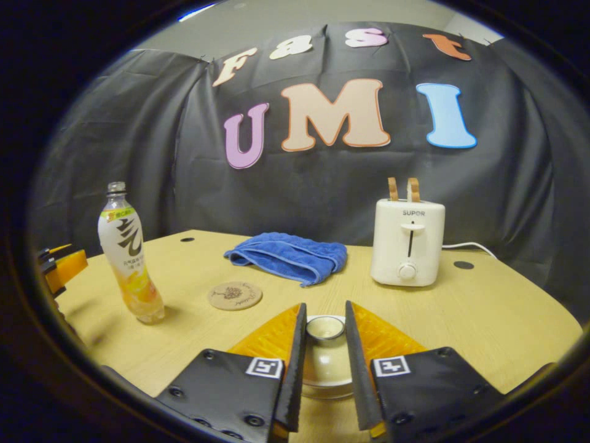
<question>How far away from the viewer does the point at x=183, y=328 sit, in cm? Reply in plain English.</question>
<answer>Relative to the camera, the point at x=183, y=328 sits at a depth of 20.1 centimeters.</answer>
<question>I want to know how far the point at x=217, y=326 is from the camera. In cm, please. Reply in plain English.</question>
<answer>Measured from the camera, the point at x=217, y=326 is 21.8 centimeters away.</answer>
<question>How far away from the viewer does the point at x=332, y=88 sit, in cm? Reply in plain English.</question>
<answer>The estimated depth of the point at x=332, y=88 from the camera is 56.0 centimeters.</answer>
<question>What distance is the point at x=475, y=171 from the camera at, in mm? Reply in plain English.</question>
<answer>Seen from the camera, the point at x=475, y=171 lies at a depth of 387 millimeters.</answer>
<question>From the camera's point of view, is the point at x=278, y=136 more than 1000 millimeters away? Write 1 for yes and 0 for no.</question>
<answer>0</answer>
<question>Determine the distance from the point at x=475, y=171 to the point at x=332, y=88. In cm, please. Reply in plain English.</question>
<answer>Between the point at x=475, y=171 and the point at x=332, y=88, the distance is 58.4 centimeters.</answer>
